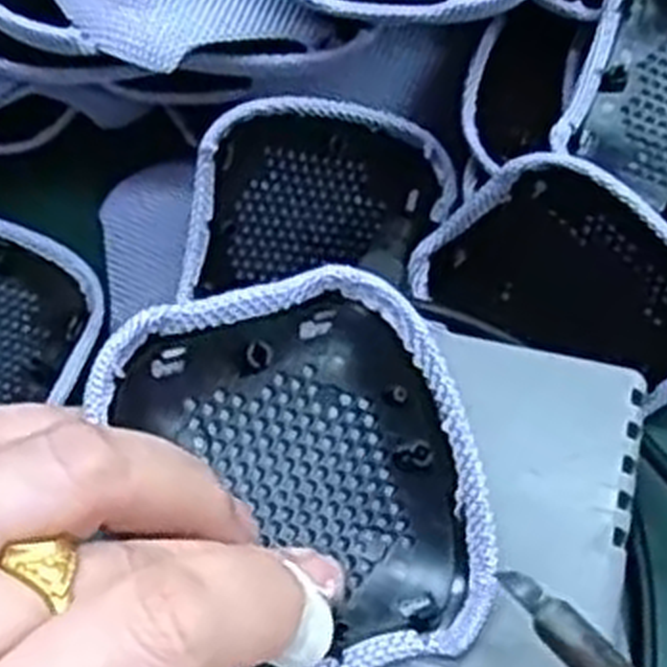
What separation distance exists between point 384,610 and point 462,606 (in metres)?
0.016

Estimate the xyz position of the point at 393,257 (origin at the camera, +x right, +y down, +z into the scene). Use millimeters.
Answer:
(17, -22, 334)

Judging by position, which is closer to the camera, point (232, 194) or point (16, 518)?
point (16, 518)

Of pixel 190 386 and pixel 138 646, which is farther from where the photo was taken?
pixel 190 386

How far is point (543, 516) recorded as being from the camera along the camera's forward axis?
25.0 centimetres

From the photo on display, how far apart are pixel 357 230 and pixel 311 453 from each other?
0.127 meters

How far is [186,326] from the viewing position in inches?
8.83

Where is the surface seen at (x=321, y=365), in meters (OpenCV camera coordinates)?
(-0.003, 0.007, 0.242)

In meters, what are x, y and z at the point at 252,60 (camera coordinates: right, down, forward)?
(-0.022, -0.074, 0.320)

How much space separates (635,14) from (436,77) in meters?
0.063

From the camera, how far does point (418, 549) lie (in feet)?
0.790

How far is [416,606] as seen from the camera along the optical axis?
237mm

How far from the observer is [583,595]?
0.241 m

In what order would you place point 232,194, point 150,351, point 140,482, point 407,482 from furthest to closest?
point 232,194 → point 407,482 → point 150,351 → point 140,482

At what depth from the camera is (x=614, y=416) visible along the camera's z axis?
265 millimetres

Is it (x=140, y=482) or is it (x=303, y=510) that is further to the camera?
(x=303, y=510)

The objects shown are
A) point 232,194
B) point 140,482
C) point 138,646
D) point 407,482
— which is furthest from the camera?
point 232,194

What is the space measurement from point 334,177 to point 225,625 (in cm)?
20.1

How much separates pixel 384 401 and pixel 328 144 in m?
0.118

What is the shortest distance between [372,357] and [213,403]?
1.42 inches

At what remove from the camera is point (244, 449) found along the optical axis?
0.766 feet

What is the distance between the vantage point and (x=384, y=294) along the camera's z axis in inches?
9.39

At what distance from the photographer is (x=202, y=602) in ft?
0.539
